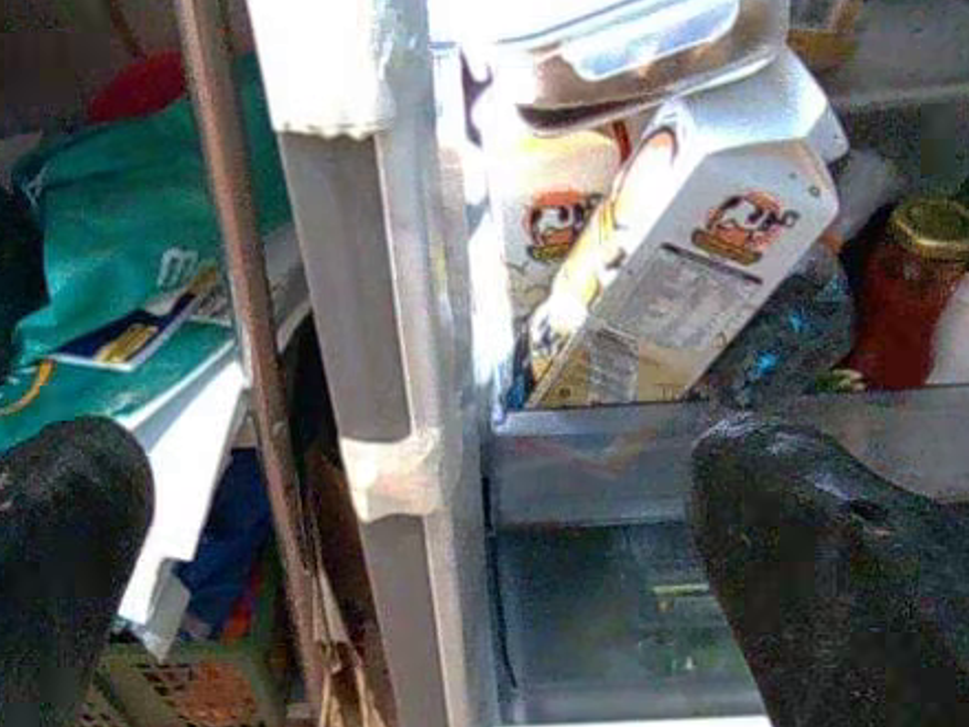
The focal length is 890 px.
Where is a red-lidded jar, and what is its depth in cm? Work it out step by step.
Location: (926, 250)
Endpoints: (870, 387), (946, 199)
Size in pixels = √((946 − 870)² + (387 − 199)²) = 203 px
Real size ≈ 9.6 cm
Distance = focal length × real size ÷ size in pixels = 890 × 9.6 ÷ 203 = 42.1 cm
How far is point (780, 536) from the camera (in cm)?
8.3
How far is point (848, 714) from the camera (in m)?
0.071
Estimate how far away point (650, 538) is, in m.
0.524
